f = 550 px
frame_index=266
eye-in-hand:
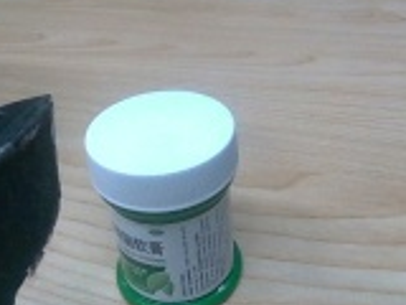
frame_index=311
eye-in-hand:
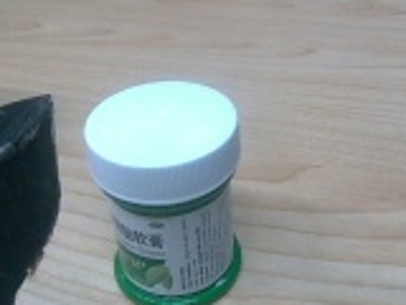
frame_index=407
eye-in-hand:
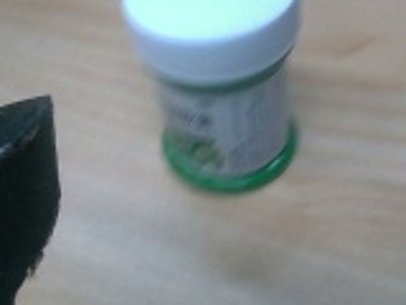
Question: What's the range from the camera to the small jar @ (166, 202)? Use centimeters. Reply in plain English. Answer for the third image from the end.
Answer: The small jar @ (166, 202) sits about 13.7 cm away.

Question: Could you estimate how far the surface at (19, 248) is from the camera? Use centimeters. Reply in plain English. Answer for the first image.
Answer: Maybe 8.4 cm.

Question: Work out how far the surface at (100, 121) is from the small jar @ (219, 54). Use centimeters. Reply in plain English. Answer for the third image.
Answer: Close to 7.3 cm.

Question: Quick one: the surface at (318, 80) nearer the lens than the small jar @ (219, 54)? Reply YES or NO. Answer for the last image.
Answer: NO

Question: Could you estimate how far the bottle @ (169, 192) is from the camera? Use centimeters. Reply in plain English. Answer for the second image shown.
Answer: 13.4 cm from the camera.

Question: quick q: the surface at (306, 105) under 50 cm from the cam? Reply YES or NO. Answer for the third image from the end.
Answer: YES

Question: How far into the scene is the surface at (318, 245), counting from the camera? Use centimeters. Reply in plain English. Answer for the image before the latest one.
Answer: Roughly 18.0 cm.

